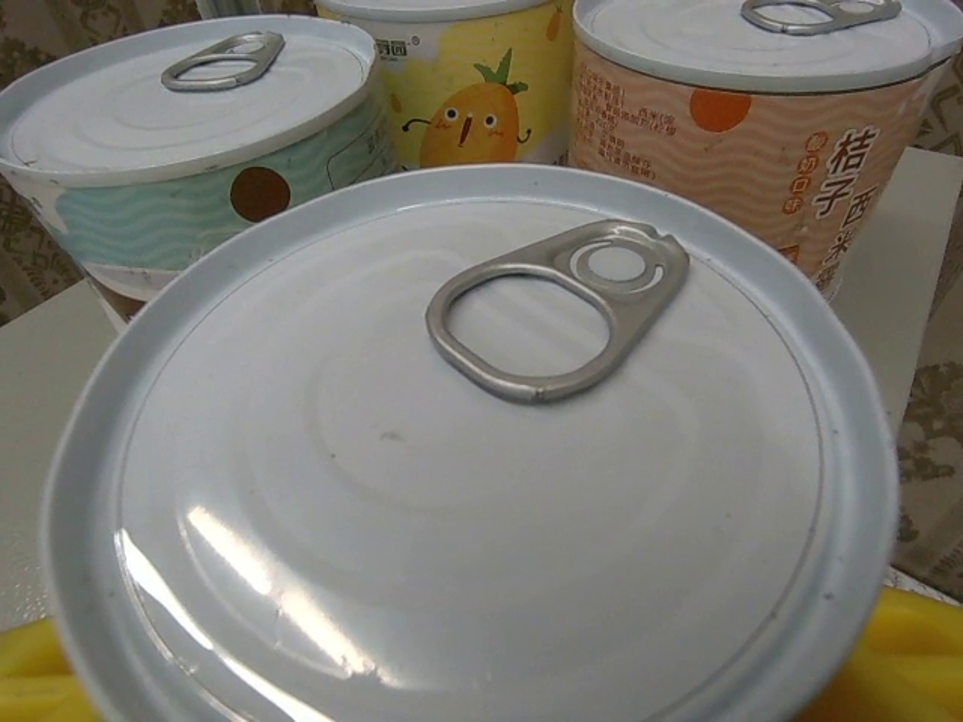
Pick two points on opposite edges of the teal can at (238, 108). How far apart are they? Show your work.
Actual size ≈ 7.2 cm
Edges: (36, 215), (370, 39)
Size in pixels = sqrt((370 - 36)^2 + (215 - 39)^2) = 378 px
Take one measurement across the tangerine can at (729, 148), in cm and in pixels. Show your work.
Actual size ≈ 6.8 cm
Edges: (569, 148), (906, 148)
Size in pixels = 906 - 569 = 337 px
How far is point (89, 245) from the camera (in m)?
0.100
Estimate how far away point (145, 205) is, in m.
0.093
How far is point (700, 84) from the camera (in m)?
0.102
